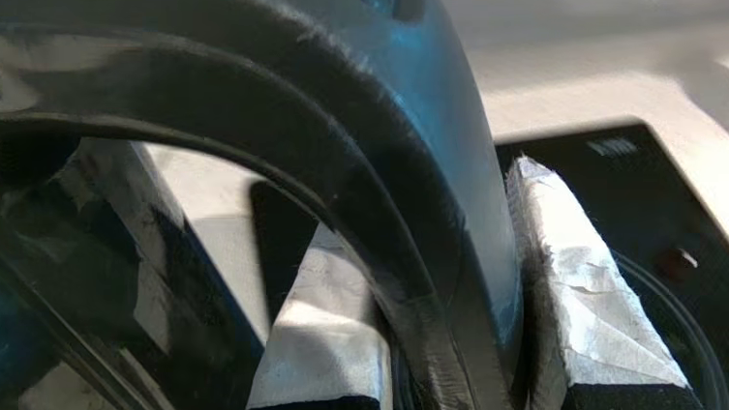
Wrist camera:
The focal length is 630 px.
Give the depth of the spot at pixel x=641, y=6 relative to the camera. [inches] From the viewpoint of this photo, the spot at pixel x=641, y=6 is 19.3 in away.
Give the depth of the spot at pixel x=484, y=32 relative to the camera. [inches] From the viewpoint of this photo, the spot at pixel x=484, y=32 is 18.0 in away.
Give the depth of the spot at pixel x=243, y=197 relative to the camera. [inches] From the viewpoint of this photo, the spot at pixel x=243, y=197 is 17.9 in away.
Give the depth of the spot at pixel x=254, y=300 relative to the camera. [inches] From the viewpoint of this photo, the spot at pixel x=254, y=300 is 15.7 in away.
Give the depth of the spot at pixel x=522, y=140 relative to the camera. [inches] From the viewpoint of this photo, the spot at pixel x=522, y=140 is 19.7 in away.
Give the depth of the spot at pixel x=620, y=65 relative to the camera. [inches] From the viewpoint of this photo, the spot at pixel x=620, y=65 is 20.8 in away.
